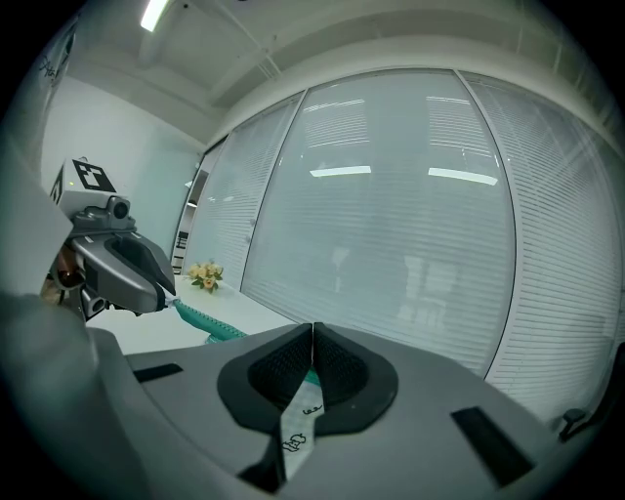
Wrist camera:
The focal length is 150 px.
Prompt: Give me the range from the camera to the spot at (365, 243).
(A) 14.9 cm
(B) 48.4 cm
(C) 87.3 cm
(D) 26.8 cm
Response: B

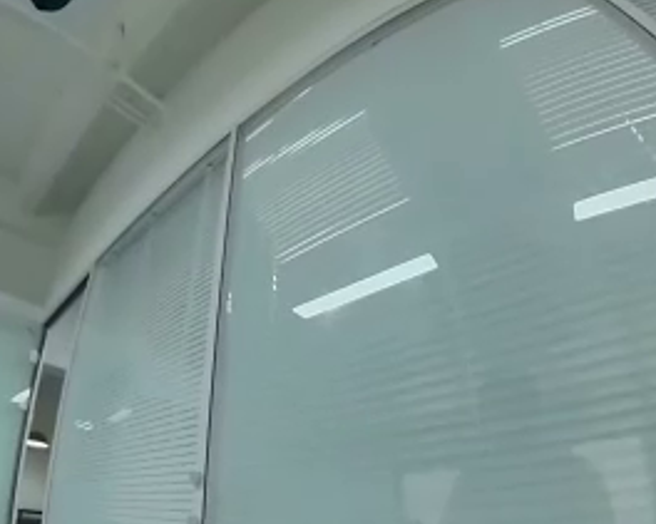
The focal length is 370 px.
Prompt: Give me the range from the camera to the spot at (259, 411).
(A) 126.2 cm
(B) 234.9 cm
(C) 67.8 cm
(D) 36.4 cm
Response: C

